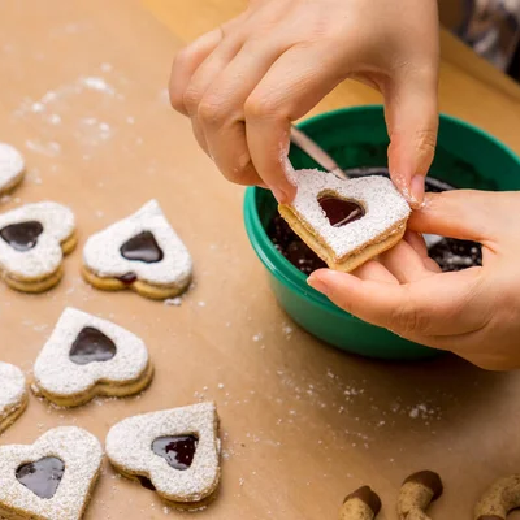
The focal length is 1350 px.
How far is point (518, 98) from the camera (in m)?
0.729
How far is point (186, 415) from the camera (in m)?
0.582
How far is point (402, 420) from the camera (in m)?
0.596
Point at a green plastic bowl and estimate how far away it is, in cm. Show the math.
Pixel: (369, 152)
Opposite edges: (284, 308), (463, 121)
Span in pixels = √((463 - 284)² + (308 - 121)²) = 259 px
Real span ≈ 12.1 cm
Depth = focal length · real span / span in pixels = 1350 · 12.1 / 259 = 63.1 cm
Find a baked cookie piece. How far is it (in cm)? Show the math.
Pixel: (346, 217)
Opposite edges: (280, 206), (406, 226)
Span in pixels = √((406 - 280)² + (226 - 206)²) = 128 px
Real span ≈ 5.2 cm
Depth = focal length · real span / span in pixels = 1350 · 5.2 / 128 = 54.8 cm
